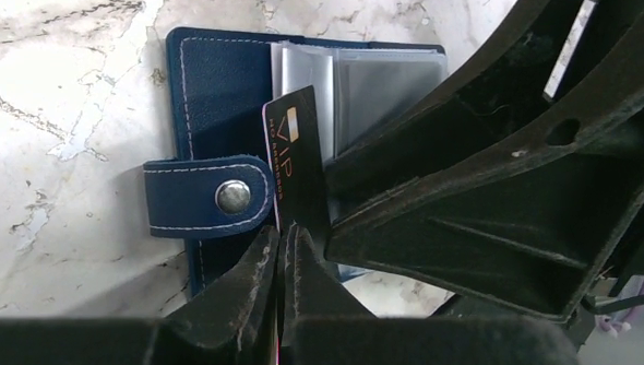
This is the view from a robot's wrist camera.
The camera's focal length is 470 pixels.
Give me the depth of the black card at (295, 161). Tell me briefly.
The black card at (295, 161) appears at a camera distance of 158 mm.
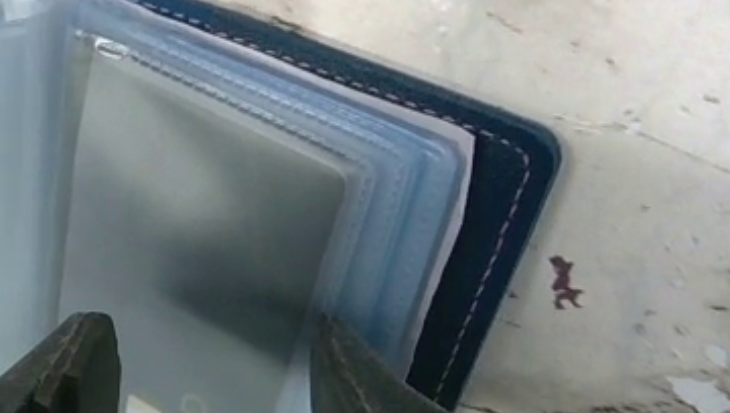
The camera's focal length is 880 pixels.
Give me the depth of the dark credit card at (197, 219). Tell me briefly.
The dark credit card at (197, 219) appears at a camera distance of 156 mm.
